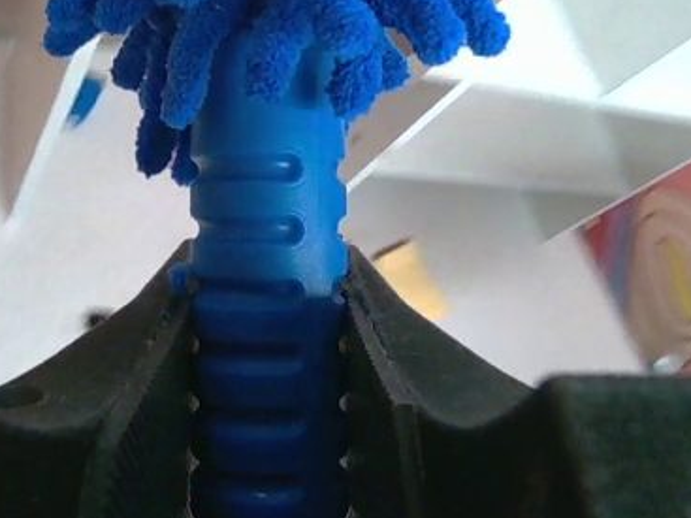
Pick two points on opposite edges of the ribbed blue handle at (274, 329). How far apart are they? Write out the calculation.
Actual size ~ 2.1 cm
Endpoints: (197, 330), (340, 329)
Size in pixels = sqrt((340 - 197)**2 + (330 - 329)**2) = 143 px
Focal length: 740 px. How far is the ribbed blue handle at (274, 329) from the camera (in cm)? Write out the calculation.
Depth = focal length * actual size / size in pixels = 740 * 2.1 / 143 = 10.9 cm
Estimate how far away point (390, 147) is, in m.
0.557
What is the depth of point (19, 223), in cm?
55.6
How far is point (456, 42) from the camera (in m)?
0.101
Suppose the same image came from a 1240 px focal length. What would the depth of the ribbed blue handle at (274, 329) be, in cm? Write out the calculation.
Depth = focal length * actual size / size in pixels = 1240 * 2.1 / 143 = 18.2 cm
